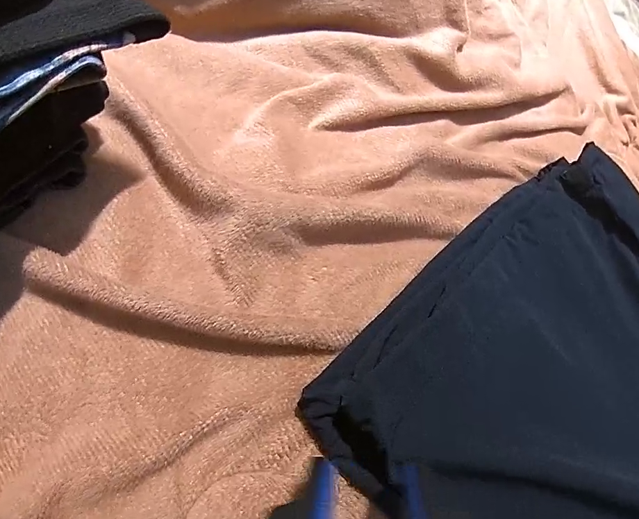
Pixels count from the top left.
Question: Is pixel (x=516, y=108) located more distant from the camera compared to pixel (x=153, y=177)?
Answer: yes

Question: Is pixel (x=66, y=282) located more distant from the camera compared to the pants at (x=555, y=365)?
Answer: no

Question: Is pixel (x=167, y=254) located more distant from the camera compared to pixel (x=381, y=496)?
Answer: yes

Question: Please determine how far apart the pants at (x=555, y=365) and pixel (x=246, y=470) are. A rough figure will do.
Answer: approx 125 mm

